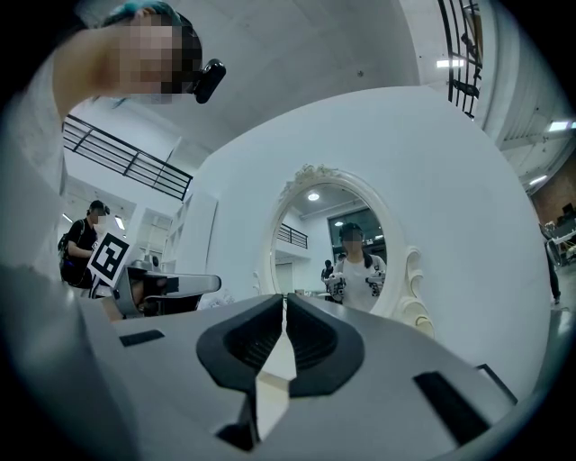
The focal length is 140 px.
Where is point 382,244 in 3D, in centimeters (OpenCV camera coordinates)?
(27.7, 5.0, 35.8)

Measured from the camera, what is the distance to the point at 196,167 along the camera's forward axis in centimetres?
373.4

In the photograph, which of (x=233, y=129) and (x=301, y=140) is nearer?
(x=301, y=140)

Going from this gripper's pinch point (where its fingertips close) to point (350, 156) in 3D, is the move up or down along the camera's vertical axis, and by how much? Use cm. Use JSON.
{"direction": "up", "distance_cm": 35.7}

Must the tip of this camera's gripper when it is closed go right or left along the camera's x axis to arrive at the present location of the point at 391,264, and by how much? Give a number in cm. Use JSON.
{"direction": "right", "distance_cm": 28.1}

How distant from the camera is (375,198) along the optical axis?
381 millimetres

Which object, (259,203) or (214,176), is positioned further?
(214,176)

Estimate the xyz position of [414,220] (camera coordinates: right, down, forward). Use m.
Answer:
(0.373, -0.022, 0.323)

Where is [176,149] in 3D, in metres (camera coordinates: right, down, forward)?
(-3.544, -2.448, 3.219)

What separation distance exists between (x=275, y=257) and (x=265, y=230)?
0.462 ft

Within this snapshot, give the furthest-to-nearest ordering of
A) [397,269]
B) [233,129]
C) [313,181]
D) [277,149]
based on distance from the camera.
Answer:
[233,129], [277,149], [313,181], [397,269]

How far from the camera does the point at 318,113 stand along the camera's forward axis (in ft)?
2.509

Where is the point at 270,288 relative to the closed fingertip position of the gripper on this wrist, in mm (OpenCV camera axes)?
(-71, 197, 421)

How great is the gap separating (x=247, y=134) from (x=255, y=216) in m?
1.310

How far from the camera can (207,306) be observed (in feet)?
1.550

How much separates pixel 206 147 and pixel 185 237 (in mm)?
4272

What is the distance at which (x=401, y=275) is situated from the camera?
28.3 cm

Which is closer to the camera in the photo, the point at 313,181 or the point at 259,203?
the point at 313,181

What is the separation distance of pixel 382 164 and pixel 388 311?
0.486 m

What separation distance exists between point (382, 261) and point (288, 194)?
45.7cm

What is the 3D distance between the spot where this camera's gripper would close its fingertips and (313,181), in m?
0.529

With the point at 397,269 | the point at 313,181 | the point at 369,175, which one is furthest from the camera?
the point at 313,181

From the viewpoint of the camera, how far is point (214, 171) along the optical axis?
68.27 inches

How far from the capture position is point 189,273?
0.882 m

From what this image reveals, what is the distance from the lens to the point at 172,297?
0.439 feet

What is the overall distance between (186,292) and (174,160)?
503.3cm

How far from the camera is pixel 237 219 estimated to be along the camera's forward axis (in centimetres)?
90.1
